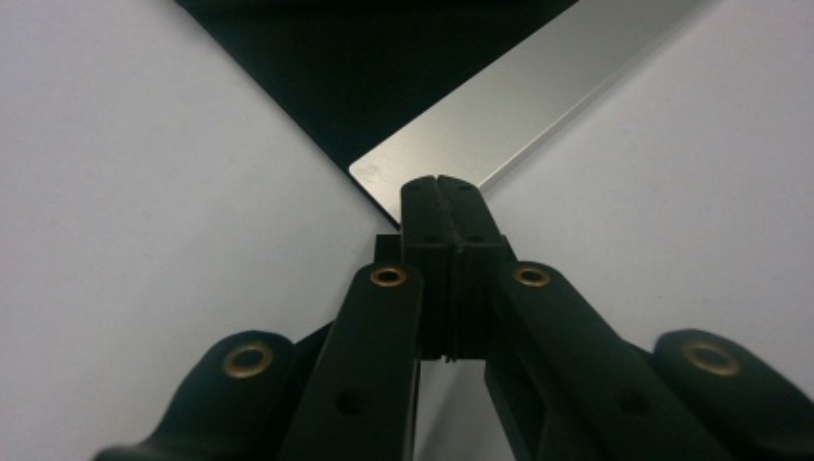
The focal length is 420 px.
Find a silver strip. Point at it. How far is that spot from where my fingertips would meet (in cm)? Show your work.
Where the fingertips would meet: at (425, 212), depth ≈ 10.8 cm
Silver strip: at (519, 98), depth ≈ 13.3 cm
Forward = object depth − fingertip depth = 13.3 − 10.8 = 2.5 cm
Right of the fingertips ≈ 3.1 cm
Down from the fingertips ≈ -3.7 cm
Straight-line distance = √(forward² + right² + down²) = √(2.5² + 3.1² + (-3.7)²) = 5.4 cm
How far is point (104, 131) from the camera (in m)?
0.129
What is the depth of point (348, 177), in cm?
12.1
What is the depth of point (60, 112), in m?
0.133
